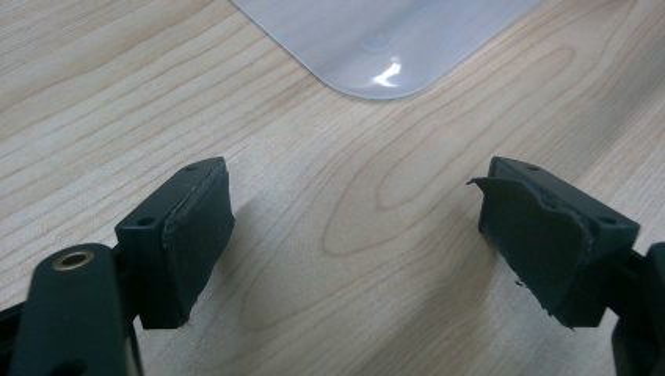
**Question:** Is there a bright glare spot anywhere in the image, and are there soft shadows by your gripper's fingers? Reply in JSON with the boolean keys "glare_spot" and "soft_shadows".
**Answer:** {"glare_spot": true, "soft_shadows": true}

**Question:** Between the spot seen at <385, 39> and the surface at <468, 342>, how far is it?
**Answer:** The real-world distance between the surface at <468, 342> and the spot seen at <385, 39> is approximately 11.2 centimetres.

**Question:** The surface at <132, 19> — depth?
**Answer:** The surface at <132, 19> sits 14.0 centimetres from the camera.

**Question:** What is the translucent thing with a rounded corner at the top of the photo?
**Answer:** It looks like a flat piece of clear or frosted plastic, though only its rounded corner is in view.

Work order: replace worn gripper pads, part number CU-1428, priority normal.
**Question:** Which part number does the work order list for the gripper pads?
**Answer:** The work order lists part number CU-1428.

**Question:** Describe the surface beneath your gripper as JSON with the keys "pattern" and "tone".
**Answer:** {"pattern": "wood grain", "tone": "light"}

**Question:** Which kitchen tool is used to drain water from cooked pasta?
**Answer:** A colander

